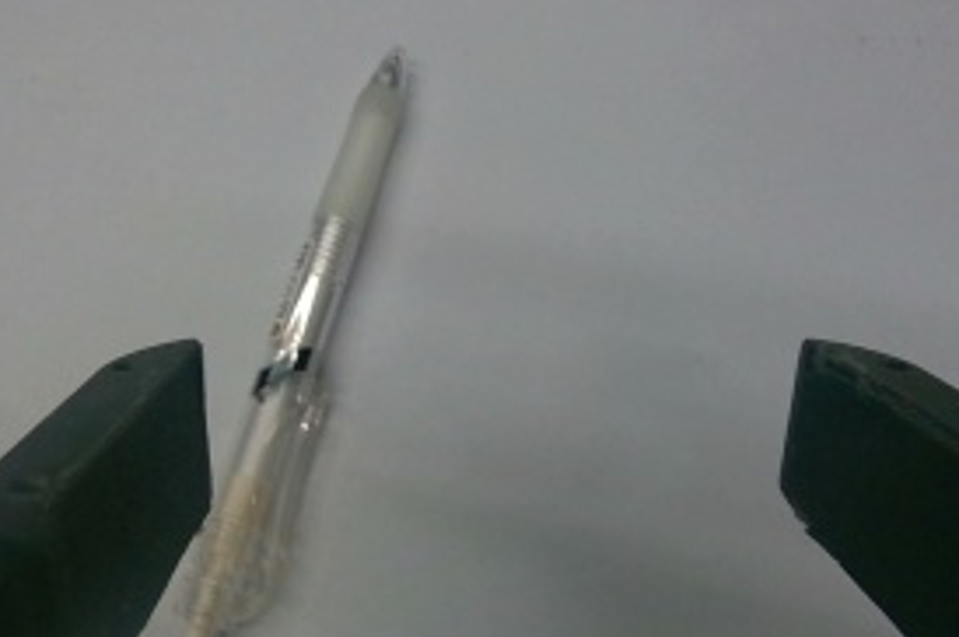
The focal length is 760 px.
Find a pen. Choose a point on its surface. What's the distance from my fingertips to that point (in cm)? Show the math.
Where the fingertips would meet: pixel (485, 379), depth ≈ 11.2 cm
Pen: pixel (243, 537), depth ≈ 15.0 cm
Ahead = object depth − fingertip depth = 15.0 − 11.2 = 3.8 cm
Right of the fingertips ≈ -4.5 cm
Down from the fingertips ≈ 3.3 cm
Straight-line distance = √(ahead² + right² + down²) = √(3.8² + (-4.5)² + 3.3²) = 6.8 cm
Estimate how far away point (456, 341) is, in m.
0.164
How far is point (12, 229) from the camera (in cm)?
19.3
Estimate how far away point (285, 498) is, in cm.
15.2
